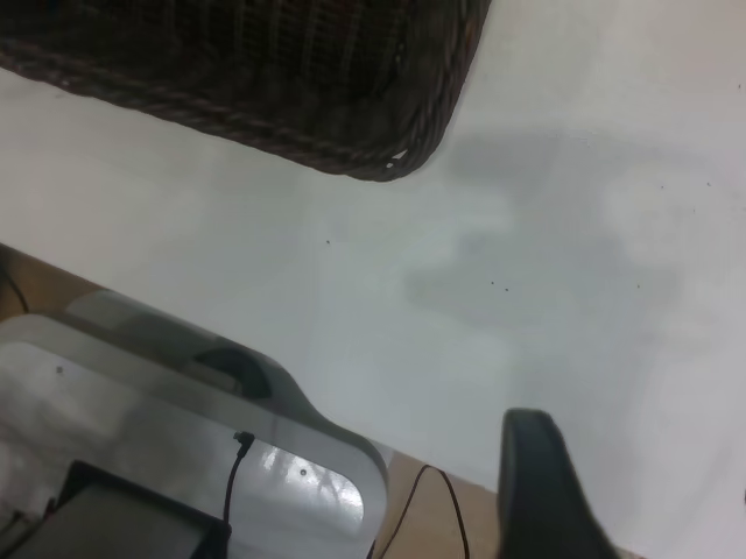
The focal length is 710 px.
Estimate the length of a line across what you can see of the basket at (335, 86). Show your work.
Physical size ~ 19.3 cm
Edges: (68, 90), (459, 90)
Size in the image = 459 - 68 = 391 px
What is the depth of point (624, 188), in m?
0.427
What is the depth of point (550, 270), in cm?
43.9
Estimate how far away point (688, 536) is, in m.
0.456
